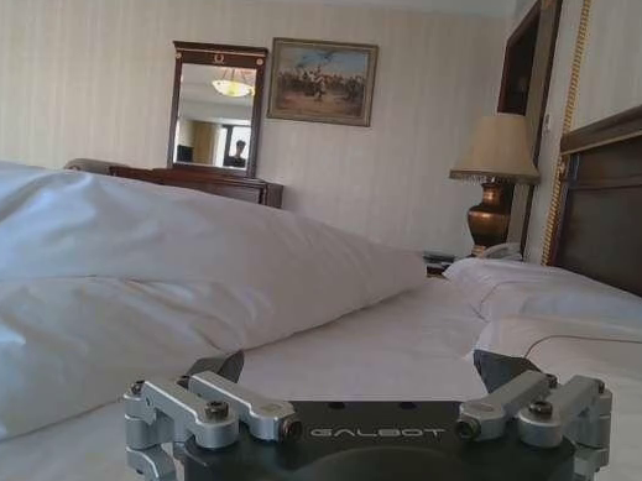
Is the spot at pixel (x=572, y=276) less than 70cm away from where the picture was taken? (yes/no) -> no
Is the spot at pixel (x=436, y=146) less than 290cm away from where the picture was taken? (yes/no) -> no
Is the spot at pixel (x=269, y=42) less than 660cm away from where the picture was taken? (yes/no) -> yes
Is the spot at pixel (x=271, y=76) less than 200cm away from where the picture was taken? (yes/no) -> no
